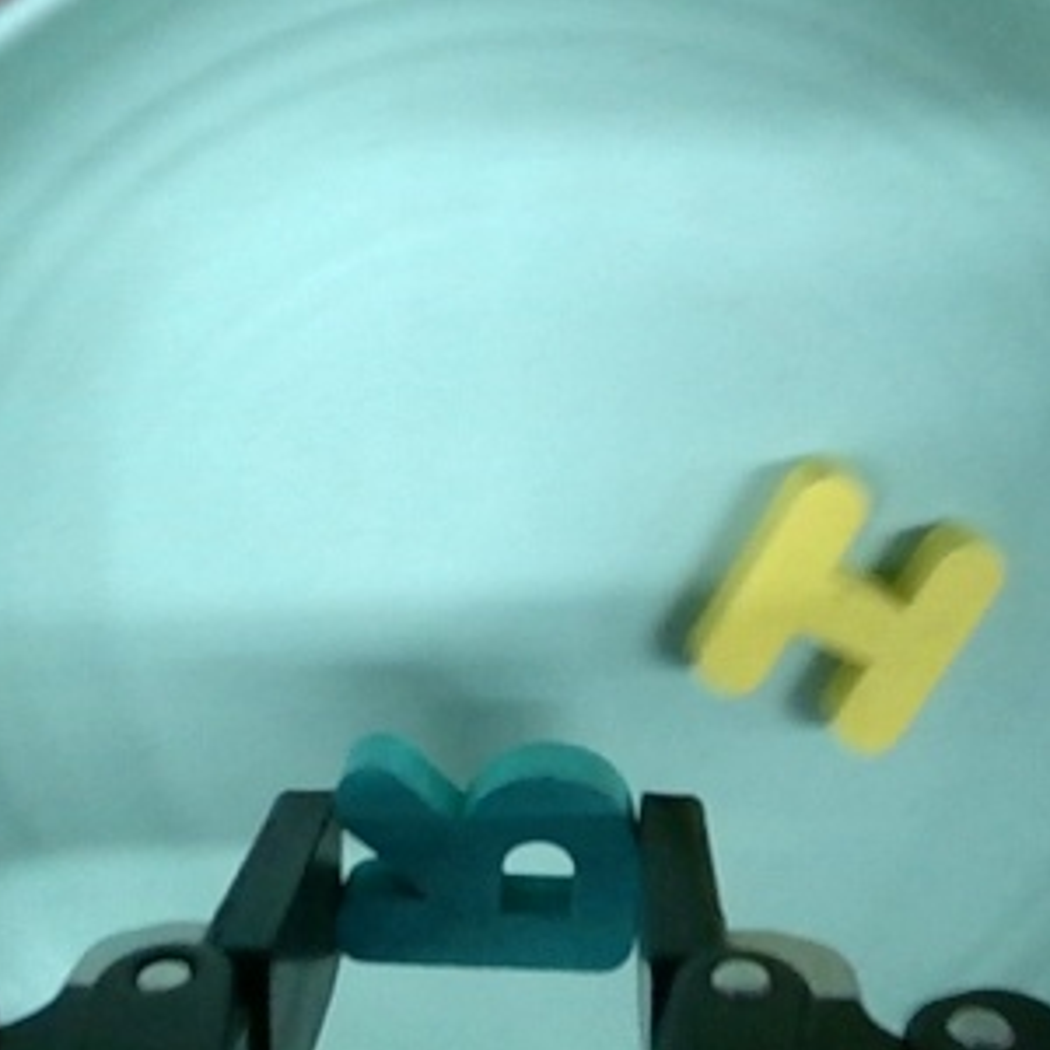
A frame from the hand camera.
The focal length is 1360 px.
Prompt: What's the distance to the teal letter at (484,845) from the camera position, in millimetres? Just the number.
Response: 148

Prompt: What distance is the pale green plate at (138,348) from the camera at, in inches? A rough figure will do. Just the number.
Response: 6

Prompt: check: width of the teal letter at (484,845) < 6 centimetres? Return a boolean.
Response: true

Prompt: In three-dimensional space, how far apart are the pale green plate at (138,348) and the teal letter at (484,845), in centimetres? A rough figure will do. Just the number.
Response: 7

